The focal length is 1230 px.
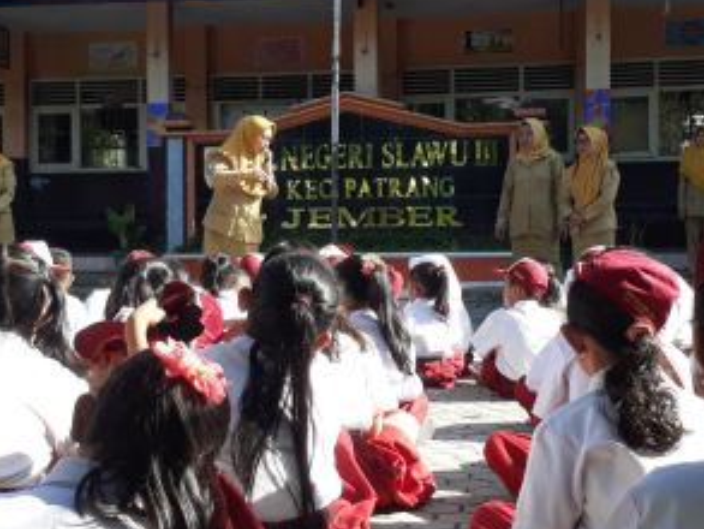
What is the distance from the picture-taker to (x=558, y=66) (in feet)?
45.5

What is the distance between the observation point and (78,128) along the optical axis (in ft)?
48.6

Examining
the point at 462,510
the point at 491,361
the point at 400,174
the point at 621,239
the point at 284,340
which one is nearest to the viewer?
the point at 284,340

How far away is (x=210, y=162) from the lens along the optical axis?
949 cm

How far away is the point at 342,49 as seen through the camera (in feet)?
45.0

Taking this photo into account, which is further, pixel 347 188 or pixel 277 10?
pixel 277 10

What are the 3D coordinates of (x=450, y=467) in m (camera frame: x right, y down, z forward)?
(0.41, 0.85, 5.24)

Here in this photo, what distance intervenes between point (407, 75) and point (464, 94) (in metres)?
0.71

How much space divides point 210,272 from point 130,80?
8904 mm

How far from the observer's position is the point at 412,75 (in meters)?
14.3

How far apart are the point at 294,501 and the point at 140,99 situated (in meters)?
12.0

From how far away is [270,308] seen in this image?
119 inches

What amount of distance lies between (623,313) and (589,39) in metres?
10.0

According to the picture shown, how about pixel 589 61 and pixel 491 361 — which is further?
pixel 589 61

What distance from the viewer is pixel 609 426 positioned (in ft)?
7.24

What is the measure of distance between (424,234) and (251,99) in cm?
491

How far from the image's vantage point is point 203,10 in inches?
531

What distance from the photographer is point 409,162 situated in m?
10.3

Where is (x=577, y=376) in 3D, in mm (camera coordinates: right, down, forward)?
(596, 294, 3291)

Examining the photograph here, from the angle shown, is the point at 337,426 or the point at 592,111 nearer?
the point at 337,426

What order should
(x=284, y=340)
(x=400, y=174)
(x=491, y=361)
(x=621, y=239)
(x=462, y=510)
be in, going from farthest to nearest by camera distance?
(x=621, y=239) → (x=400, y=174) → (x=491, y=361) → (x=462, y=510) → (x=284, y=340)

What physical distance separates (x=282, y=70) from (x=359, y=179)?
4.39 meters

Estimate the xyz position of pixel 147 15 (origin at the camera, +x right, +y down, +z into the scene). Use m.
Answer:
(-2.11, -2.57, 12.60)
